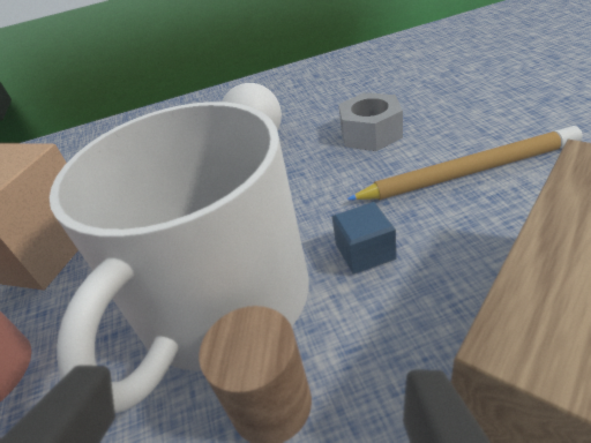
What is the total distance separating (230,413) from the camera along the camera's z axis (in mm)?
145

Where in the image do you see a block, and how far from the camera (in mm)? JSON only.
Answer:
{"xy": [538, 321], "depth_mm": 114}

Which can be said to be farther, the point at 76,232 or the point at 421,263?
the point at 421,263

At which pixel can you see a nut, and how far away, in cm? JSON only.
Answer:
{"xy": [374, 127], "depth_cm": 27.2}

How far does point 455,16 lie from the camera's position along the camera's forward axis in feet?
1.440

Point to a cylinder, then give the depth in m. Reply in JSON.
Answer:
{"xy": [257, 374], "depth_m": 0.133}

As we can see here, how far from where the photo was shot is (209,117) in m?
0.195

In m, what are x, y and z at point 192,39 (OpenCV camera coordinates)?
(-0.626, -1.101, 2.646)

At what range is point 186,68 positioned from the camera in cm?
229.4

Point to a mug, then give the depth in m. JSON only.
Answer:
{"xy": [184, 252], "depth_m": 0.138}

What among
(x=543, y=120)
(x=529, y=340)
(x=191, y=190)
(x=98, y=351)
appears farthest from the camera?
(x=543, y=120)

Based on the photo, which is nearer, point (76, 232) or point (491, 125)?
point (76, 232)

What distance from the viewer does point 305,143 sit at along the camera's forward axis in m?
0.304

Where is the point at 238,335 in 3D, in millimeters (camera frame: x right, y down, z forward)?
(-19, 38, 145)

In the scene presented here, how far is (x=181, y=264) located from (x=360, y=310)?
0.285 ft

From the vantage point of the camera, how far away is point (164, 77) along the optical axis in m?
2.245

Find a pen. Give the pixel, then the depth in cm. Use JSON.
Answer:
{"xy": [468, 164], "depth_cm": 24.3}

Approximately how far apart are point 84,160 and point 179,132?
0.043 metres

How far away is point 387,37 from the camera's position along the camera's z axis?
0.427m

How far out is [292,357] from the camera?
13.7 cm

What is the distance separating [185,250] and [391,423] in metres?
0.094

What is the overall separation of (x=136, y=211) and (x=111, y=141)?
36mm
